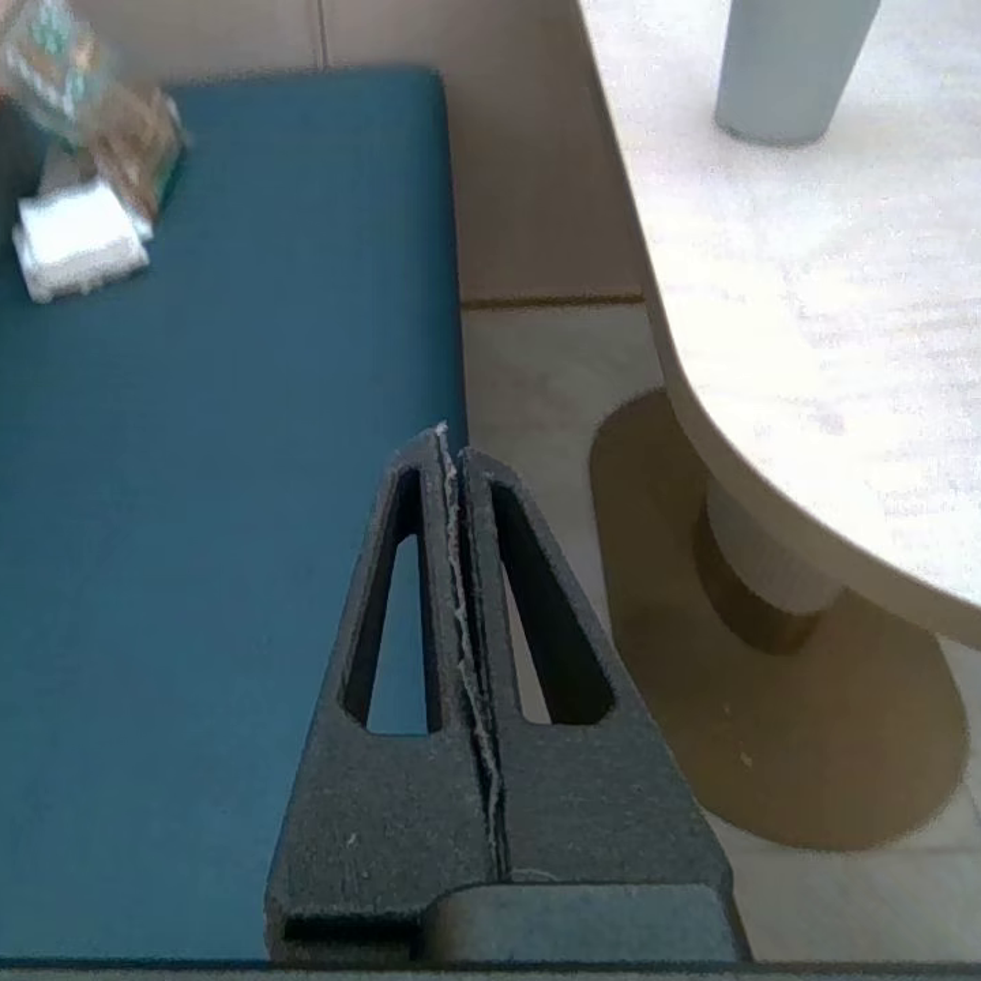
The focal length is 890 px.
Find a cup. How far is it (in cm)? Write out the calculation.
Position in the image: (793, 38)
Edge pixels: (724, 58), (849, 76)
Apparent size = √((849 − 724)² + (76 − 58)²) = 126 px
Real size ≈ 6.2 cm
Distance from the camera = focal length × real size ÷ apparent size = 890 × 6.2 ÷ 126 = 43.8 cm
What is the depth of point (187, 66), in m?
1.423
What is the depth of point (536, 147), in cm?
140.8
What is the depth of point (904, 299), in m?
0.373
